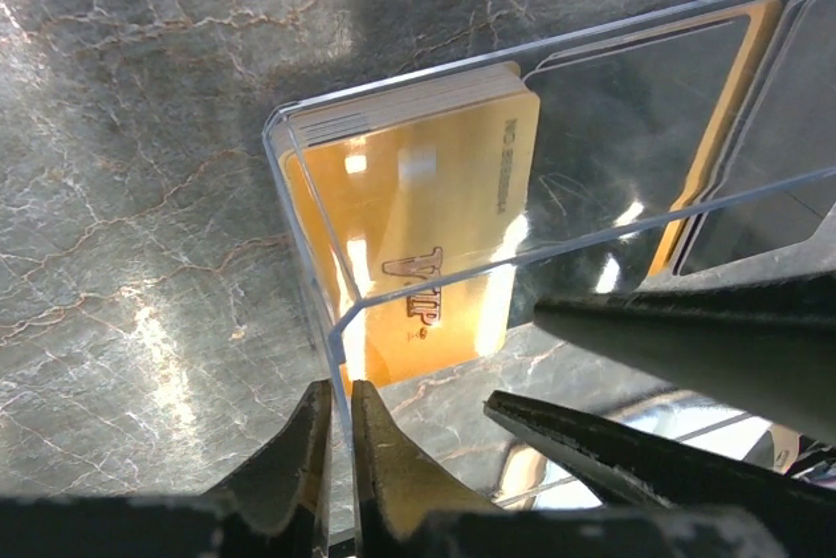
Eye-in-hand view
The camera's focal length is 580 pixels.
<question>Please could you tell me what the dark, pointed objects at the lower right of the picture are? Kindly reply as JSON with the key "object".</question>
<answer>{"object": "gripper fingers"}</answer>
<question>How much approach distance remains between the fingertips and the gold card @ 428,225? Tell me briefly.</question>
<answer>The gold card @ 428,225: 0.026 metres.</answer>
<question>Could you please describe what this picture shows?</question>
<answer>A close-up from a gripper's camera shows dark gripper fingers at the edge of a clear box holding a stack of gold cards, on a grey, marble-patterned surface.</answer>
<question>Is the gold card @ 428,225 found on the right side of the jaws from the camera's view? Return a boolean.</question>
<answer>True</answer>
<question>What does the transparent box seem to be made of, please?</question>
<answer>It seems to be made of clear plastic.</answer>
